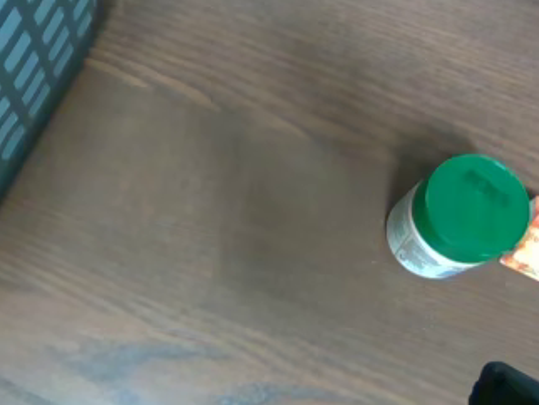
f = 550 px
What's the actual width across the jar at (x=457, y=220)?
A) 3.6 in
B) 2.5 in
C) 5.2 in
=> B
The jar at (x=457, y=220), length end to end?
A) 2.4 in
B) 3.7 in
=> B
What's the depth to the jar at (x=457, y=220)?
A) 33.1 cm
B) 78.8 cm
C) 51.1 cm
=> A
